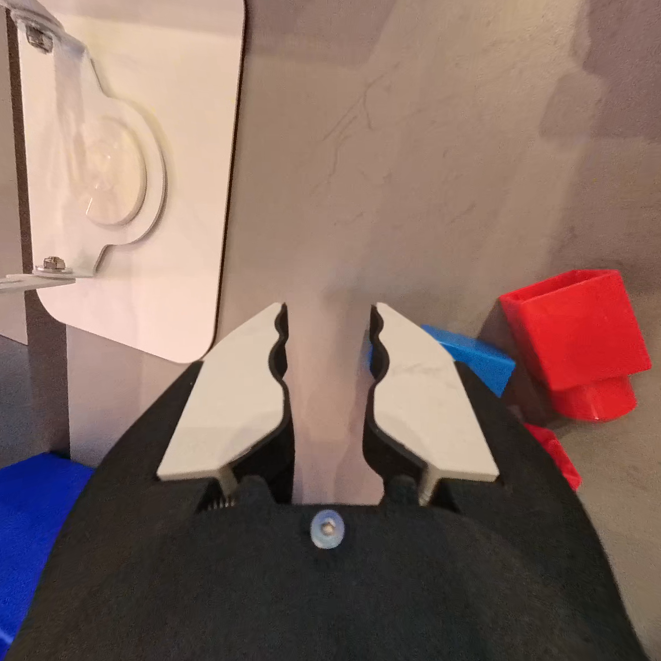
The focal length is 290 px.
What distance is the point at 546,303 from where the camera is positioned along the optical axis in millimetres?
107

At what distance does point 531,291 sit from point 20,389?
415mm

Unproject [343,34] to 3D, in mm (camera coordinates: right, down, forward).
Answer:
(6, -142, 136)

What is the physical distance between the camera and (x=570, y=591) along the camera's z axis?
0.150 feet

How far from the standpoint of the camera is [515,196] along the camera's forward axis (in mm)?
129

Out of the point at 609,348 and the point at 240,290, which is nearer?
the point at 609,348

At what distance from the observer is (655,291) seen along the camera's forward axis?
122 mm

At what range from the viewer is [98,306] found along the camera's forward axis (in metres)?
0.213

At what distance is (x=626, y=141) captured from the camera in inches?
4.53

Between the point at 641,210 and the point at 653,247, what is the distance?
1.6 centimetres

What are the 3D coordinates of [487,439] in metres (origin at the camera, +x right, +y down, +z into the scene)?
(0.037, 0.026, 0.068)

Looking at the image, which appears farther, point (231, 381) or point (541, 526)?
point (231, 381)

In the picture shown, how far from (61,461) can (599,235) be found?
0.417 metres

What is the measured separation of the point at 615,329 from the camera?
4.02 inches

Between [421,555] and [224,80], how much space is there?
0.704 ft

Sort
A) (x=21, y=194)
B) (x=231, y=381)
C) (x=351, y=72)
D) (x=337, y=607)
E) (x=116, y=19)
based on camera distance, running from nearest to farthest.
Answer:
(x=337, y=607) < (x=231, y=381) < (x=351, y=72) < (x=116, y=19) < (x=21, y=194)

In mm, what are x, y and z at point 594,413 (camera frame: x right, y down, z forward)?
(103, 32, 112)

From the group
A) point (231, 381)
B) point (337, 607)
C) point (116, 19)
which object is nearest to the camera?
point (337, 607)

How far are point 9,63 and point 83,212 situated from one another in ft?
0.404

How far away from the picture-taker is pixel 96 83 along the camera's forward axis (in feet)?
0.561

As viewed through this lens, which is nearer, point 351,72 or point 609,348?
point 609,348

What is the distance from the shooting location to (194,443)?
6.7 cm

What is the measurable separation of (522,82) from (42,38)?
0.816 ft
